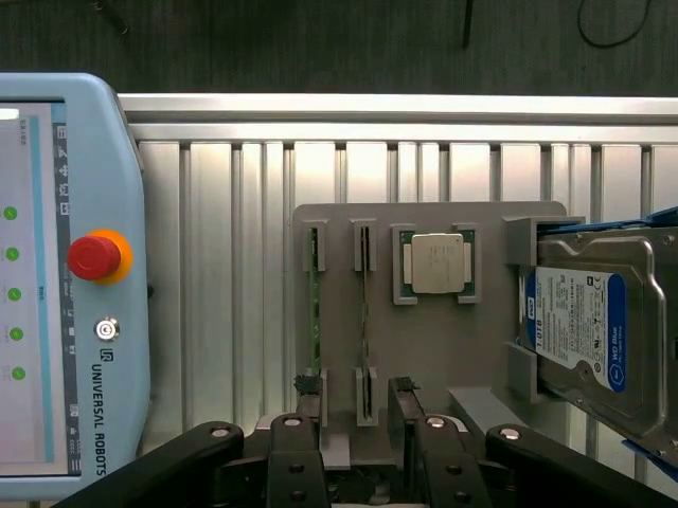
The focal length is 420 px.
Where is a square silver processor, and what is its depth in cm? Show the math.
Position in the image: (436, 261)
Edges: (438, 234), (438, 293)
Size in pixels = 293 - 234 = 59 px
True size: about 4.3 cm
Distance from the camera = focal length * true size / size in pixels = 420 * 4.3 / 59 = 30.6 cm
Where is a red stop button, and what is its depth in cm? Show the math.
Position in the image: (93, 257)
Edges: (93, 236), (93, 279)
Size in pixels = 279 - 236 = 43 px
True size: about 2.8 cm
Distance from the camera = focal length * true size / size in pixels = 420 * 2.8 / 43 = 27.3 cm
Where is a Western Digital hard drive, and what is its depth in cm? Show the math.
Position in the image: (593, 319)
Edges: (599, 231), (599, 420)
Size in pixels = 420 - 231 = 189 px
True size: about 10.1 cm
Distance from the camera = focal length * true size / size in pixels = 420 * 10.1 / 189 = 22.4 cm
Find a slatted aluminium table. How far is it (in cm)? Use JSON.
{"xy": [213, 266], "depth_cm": 32.0}
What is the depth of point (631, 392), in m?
0.194
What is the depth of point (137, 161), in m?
0.287
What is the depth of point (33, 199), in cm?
28.1
